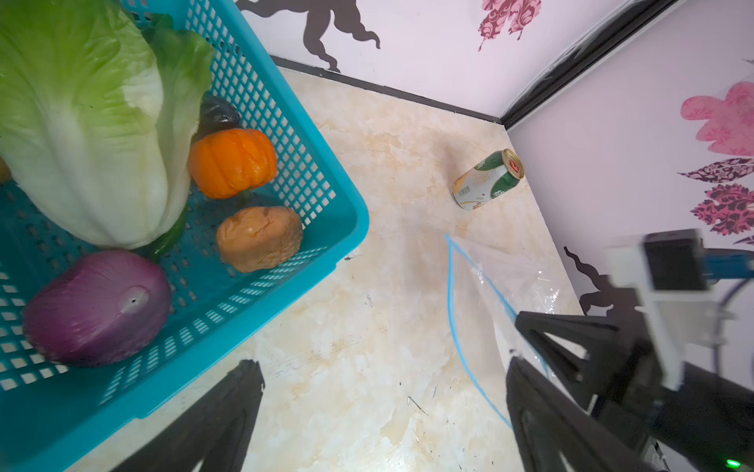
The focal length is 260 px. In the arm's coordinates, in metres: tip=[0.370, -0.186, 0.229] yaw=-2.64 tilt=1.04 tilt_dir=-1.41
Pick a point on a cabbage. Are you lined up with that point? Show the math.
Cabbage: at (100, 174)
Going straight down, the gripper lands at: (269, 374)
Gap right in the picture ≈ -0.146 m
Gap up in the picture ≈ 0.114 m
Picture right, in the arm's axes = (cos(yaw), sin(yaw)) = (cos(-2.64), sin(-2.64)) = (-0.877, -0.481)
Picture up, in the arm's axes = (-sin(yaw), cos(yaw)) = (0.481, -0.877)
Move = gap right · picture right + gap up · picture up = -0.146 · (-0.877, -0.481) + 0.114 · (0.481, -0.877) = (0.183, -0.030) m
Target = tip + move = (0.370, -0.186) + (0.183, -0.030) = (0.553, -0.216) m
Length of the move = √(0.183² + (-0.030)²) = 0.185 m
Lined up (within 0.02 m)? 0.185 ≥ 0.02, so no
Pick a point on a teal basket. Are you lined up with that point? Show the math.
Teal basket: at (137, 382)
Going straight down, the gripper lands at: (269, 374)
Gap right in the picture ≈ -0.085 m
Gap up in the picture ≈ -0.003 m
Picture right, in the arm's axes = (cos(yaw), sin(yaw)) = (cos(-2.64), sin(-2.64)) = (-0.877, -0.481)
Picture up, in the arm's axes = (-sin(yaw), cos(yaw)) = (0.481, -0.877)
Move = gap right · picture right + gap up · picture up = -0.085 · (-0.877, -0.481) + (-0.003) · (0.481, -0.877) = (0.073, 0.044) m
Target = tip + move = (0.370, -0.186) + (0.073, 0.044) = (0.443, -0.142) m
Length of the move = √(0.073² + 0.044²) = 0.085 m
Lined up (within 0.02 m)? 0.085 ≥ 0.02, so no
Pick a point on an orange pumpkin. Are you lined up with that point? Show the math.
Orange pumpkin: at (231, 159)
Going straight down, the gripper lands at: (269, 374)
Gap right in the picture ≈ -0.075 m
Gap up in the picture ≈ 0.161 m
Picture right, in the arm's axes = (cos(yaw), sin(yaw)) = (cos(-2.64), sin(-2.64)) = (-0.877, -0.481)
Picture up, in the arm's axes = (-sin(yaw), cos(yaw)) = (0.481, -0.877)
Move = gap right · picture right + gap up · picture up = -0.075 · (-0.877, -0.481) + 0.161 · (0.481, -0.877) = (0.143, -0.105) m
Target = tip + move = (0.370, -0.186) + (0.143, -0.105) = (0.513, -0.291) m
Length of the move = √(0.143² + (-0.105)²) = 0.177 m
Lined up (within 0.02 m)? 0.177 ≥ 0.02, so no
